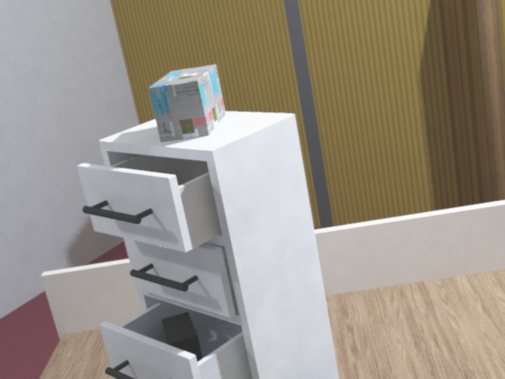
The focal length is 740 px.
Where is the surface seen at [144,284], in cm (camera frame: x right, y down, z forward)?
(-17.1, 15.0, 117.2)

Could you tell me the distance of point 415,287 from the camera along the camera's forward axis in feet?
5.19

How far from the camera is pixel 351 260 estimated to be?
5.216 feet

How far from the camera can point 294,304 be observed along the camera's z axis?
1.11 meters

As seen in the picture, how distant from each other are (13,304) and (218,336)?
2940 mm

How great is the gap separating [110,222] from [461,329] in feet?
2.32

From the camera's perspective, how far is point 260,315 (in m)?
1.05

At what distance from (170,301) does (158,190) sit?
258 millimetres

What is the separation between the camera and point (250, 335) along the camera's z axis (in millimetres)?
1043

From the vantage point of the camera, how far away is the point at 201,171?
3.825ft

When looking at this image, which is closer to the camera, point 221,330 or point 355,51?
point 221,330

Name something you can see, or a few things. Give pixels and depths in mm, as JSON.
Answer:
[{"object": "box", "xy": [188, 103], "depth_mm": 1027}]

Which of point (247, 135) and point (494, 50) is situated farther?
point (494, 50)

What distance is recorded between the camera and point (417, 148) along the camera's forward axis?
3719 mm

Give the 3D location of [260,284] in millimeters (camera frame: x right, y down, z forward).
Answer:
(12, 134, 1048)

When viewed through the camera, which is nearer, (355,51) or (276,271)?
(276,271)

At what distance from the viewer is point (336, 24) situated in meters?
3.71

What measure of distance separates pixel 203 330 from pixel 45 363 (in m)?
2.27
